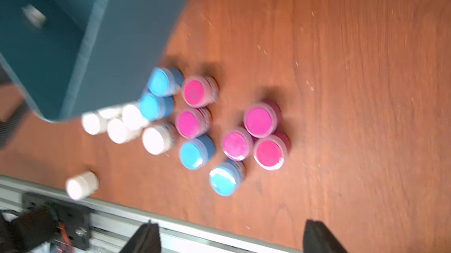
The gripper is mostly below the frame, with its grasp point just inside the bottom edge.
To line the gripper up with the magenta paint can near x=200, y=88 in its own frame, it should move 2 in to the left and 2 in down.
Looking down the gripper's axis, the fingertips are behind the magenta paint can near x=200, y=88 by 8 in.
